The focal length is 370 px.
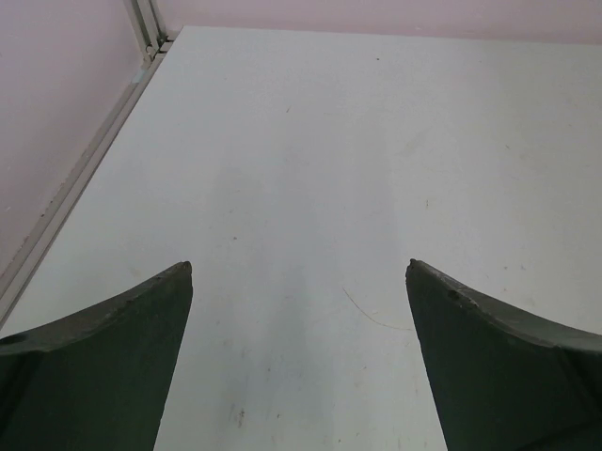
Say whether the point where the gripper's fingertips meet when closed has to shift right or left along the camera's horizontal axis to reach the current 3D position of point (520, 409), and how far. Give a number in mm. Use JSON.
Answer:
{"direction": "right", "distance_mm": 45}

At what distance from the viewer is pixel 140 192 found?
319 millimetres

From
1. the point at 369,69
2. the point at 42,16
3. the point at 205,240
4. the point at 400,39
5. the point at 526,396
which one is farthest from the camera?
the point at 400,39

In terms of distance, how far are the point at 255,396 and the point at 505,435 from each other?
166 mm

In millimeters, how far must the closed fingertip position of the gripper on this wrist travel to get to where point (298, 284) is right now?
115

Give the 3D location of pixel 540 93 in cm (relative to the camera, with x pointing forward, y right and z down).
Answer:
(40.4, 26.2, -14.5)

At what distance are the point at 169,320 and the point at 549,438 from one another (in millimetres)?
107

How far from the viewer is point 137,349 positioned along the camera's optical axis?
0.101 m

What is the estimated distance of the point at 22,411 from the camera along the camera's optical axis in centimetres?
6.0

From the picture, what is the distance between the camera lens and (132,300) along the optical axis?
10.3cm

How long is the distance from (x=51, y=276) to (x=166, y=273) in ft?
0.650

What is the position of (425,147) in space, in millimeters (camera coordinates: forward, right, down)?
(348, 115, -73)

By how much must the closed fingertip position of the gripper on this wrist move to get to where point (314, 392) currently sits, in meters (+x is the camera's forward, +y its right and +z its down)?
(0.068, 0.008, 0.083)

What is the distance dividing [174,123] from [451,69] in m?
0.322

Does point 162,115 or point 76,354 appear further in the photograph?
point 162,115

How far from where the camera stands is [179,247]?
0.283m

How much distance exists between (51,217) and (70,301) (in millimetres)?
131

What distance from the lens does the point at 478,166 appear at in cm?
33.3

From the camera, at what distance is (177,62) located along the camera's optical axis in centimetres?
44.5

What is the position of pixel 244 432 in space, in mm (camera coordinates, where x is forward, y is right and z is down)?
(205, -34, 118)

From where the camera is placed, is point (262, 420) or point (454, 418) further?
point (262, 420)

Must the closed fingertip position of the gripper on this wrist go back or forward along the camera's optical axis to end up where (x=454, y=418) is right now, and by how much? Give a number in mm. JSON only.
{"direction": "back", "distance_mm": 45}

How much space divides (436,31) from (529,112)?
18.8cm

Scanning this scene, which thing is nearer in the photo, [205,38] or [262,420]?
[262,420]

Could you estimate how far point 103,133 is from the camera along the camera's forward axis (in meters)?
0.409

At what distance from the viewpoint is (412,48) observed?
462 millimetres

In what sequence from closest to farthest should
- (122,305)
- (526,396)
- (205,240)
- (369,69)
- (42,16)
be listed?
(526,396) < (122,305) < (205,240) < (42,16) < (369,69)
